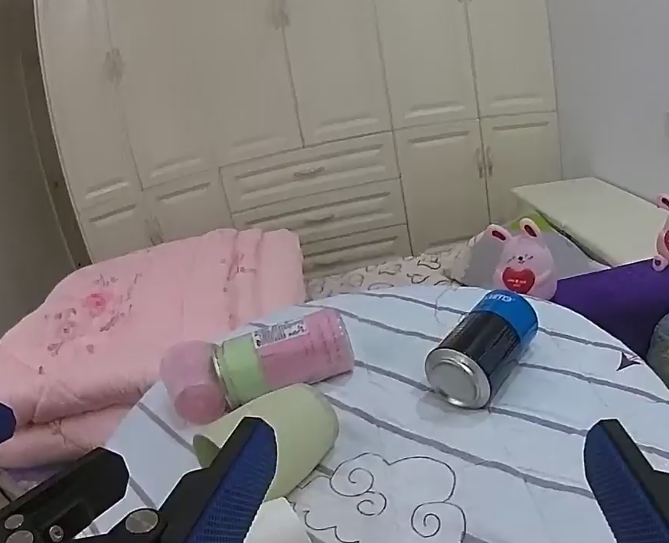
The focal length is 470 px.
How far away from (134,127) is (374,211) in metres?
1.203

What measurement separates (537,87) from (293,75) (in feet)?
3.633

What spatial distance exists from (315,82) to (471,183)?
85.1cm

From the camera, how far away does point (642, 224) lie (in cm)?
122.3

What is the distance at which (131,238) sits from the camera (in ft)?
7.119

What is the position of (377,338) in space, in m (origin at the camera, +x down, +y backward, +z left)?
(0.075, -0.525, -0.048)

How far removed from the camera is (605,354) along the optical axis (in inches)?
15.48

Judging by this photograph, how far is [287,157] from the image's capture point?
205.4 cm

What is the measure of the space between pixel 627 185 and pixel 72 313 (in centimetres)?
192.8

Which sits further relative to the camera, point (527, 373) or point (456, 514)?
point (527, 373)

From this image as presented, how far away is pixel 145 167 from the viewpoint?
2049mm

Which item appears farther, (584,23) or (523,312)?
(584,23)

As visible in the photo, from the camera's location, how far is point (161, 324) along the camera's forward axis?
110.2 centimetres

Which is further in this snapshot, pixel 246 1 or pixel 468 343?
pixel 246 1

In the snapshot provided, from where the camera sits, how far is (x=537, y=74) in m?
1.907

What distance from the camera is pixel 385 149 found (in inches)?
80.68

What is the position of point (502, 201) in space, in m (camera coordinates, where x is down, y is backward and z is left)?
(-0.343, -2.135, -0.790)

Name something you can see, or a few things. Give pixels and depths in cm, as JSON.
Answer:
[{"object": "green cup", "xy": [299, 433], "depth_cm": 34.3}]
